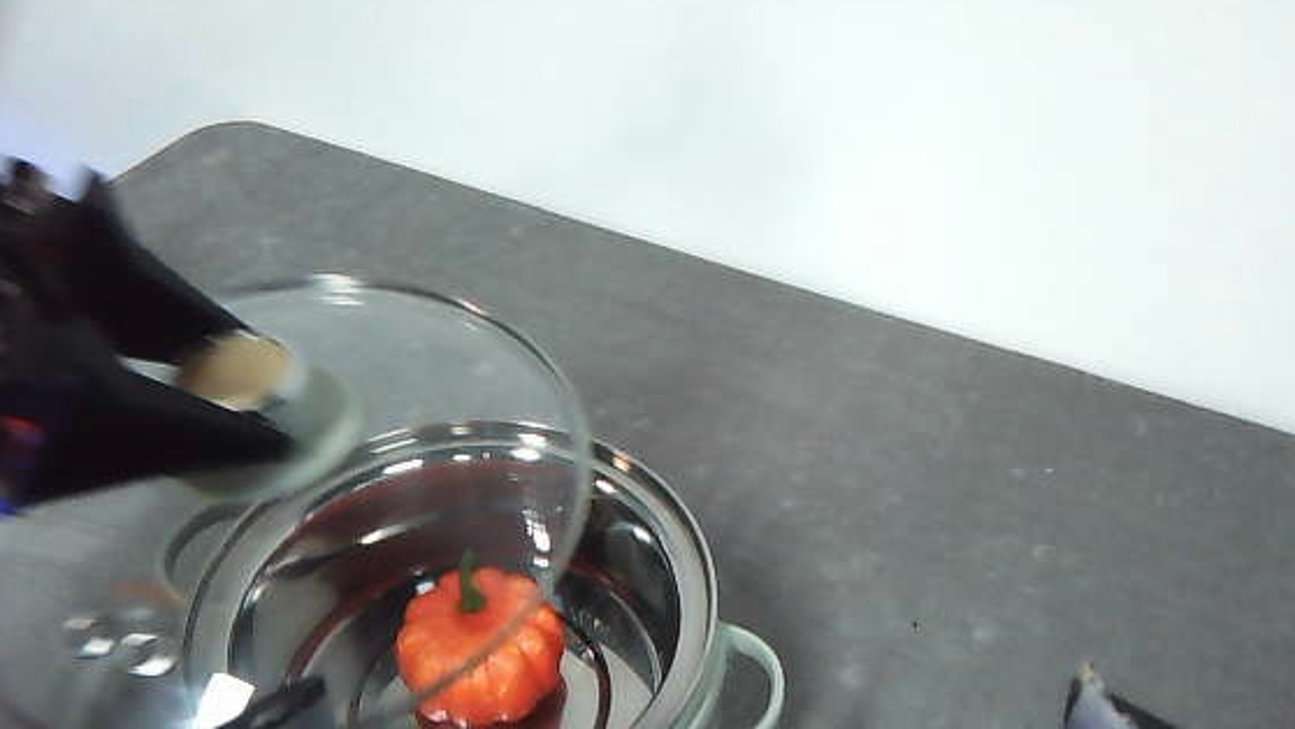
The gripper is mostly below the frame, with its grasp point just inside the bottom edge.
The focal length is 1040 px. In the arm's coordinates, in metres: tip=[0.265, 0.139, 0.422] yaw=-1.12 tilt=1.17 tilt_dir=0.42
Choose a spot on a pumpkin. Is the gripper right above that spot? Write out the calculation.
Pumpkin: at (483, 646)
Spot straight below the gripper: below the picture
Gap right in the picture ≈ -0.078 m
Gap up in the picture ≈ 0.221 m
Picture right, in the arm's axes = (cos(yaw), sin(yaw)) = (cos(-1.12), sin(-1.12)) = (0.436, -0.900)
Picture up, in the arm's axes = (-sin(yaw), cos(yaw)) = (0.900, 0.436)
Move = gap right * picture right + gap up * picture up = -0.078 * (0.436, -0.900) + 0.221 * (0.900, 0.436) = (0.165, 0.167) m
Goal = tip + move = (0.265, 0.139) + (0.165, 0.167) = (0.430, 0.306) m
Length of the move = sqrt(0.165^2 + 0.167^2) = 0.235 m
Lined up (within 0.02 m)? 0.235 >= 0.02, so no
